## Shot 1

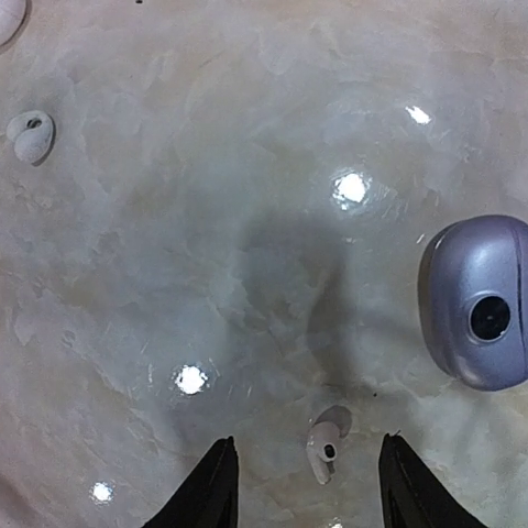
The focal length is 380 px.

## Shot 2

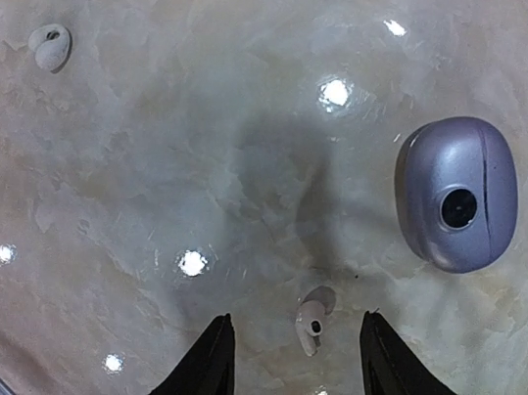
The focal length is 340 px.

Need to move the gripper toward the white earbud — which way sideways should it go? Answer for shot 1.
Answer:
Left
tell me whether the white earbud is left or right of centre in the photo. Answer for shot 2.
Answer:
Left
